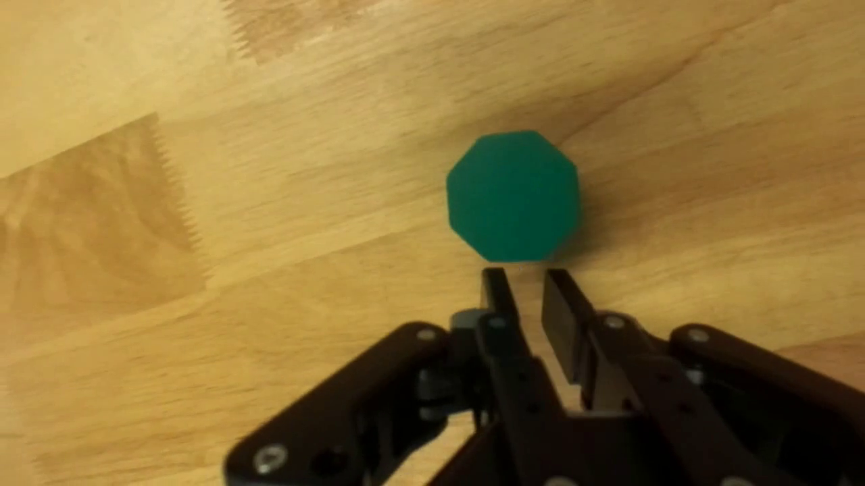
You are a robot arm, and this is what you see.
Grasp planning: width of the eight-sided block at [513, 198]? 1.5 inches
